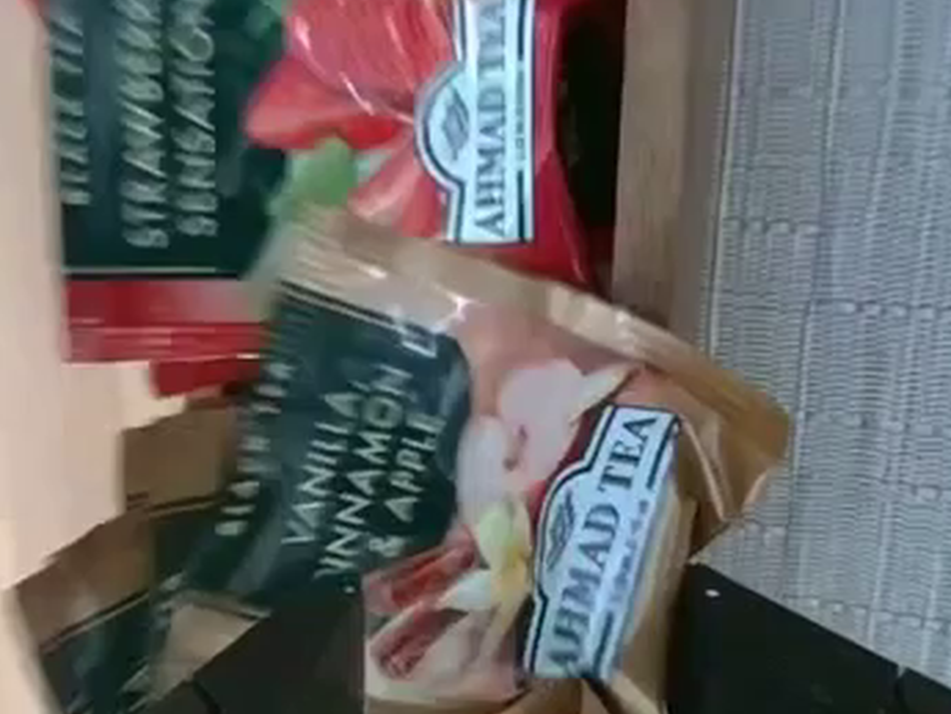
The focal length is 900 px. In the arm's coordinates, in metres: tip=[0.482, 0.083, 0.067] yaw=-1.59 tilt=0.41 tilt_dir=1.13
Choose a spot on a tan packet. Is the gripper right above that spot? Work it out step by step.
Tan packet: at (494, 492)
Going straight down, the gripper lands at: (510, 581)
Gap right in the picture: about -0.002 m
Gap up in the picture: about 0.011 m
Picture right, in the arm's axes = (cos(yaw), sin(yaw)) = (cos(-1.59), sin(-1.59)) = (-0.019, -1.000)
Picture up, in the arm's axes = (-sin(yaw), cos(yaw)) = (1.000, -0.019)
Move = gap right * picture right + gap up * picture up = -0.002 * (-0.019, -1.000) + 0.011 * (1.000, -0.019) = (0.011, 0.002) m
Target = tip + move = (0.482, 0.083) + (0.011, 0.002) = (0.493, 0.085) m
Length of the move = sqrt(0.011^2 + 0.002^2) = 0.011 m
Lined up (within 0.02 m)? 0.011 < 0.02, so yes
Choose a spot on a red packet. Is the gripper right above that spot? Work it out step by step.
Red packet: at (332, 95)
Going straight down, the gripper lands at: (510, 581)
Gap right in the picture: about -0.027 m
Gap up in the picture: about 0.061 m
Picture right, in the arm's axes = (cos(yaw), sin(yaw)) = (cos(-1.59), sin(-1.59)) = (-0.019, -1.000)
Picture up, in the arm's axes = (-sin(yaw), cos(yaw)) = (1.000, -0.019)
Move = gap right * picture right + gap up * picture up = -0.027 * (-0.019, -1.000) + 0.061 * (1.000, -0.019) = (0.062, 0.026) m
Target = tip + move = (0.482, 0.083) + (0.062, 0.026) = (0.544, 0.109) m
Length of the move = sqrt(0.062^2 + 0.026^2) = 0.067 m
Lined up (within 0.02 m)? 0.067 >= 0.02, so no
